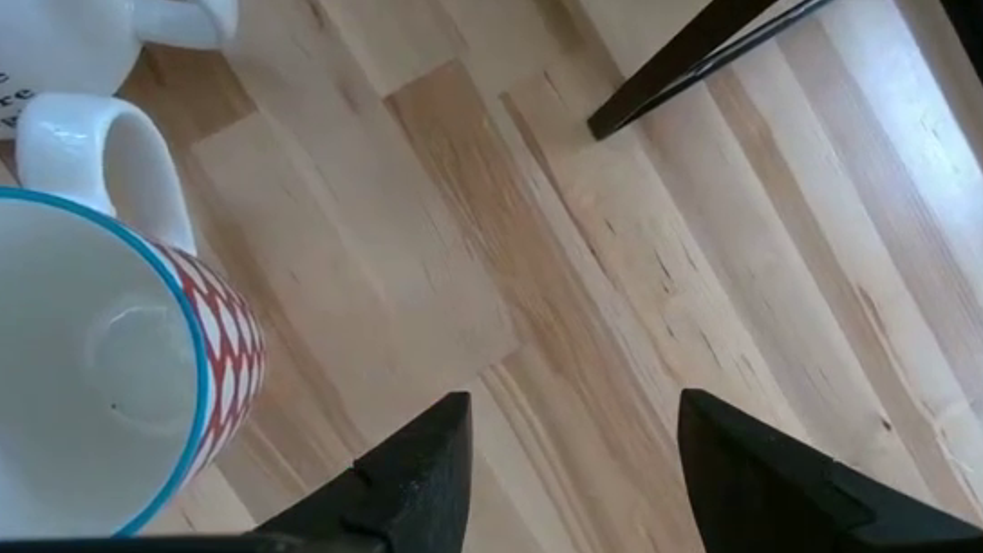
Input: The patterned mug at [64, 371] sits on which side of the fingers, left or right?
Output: Left
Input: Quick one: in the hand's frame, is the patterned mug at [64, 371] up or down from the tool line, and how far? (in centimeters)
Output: Down by 3.7 centimeters
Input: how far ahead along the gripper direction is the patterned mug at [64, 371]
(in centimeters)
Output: About 9.4 centimeters
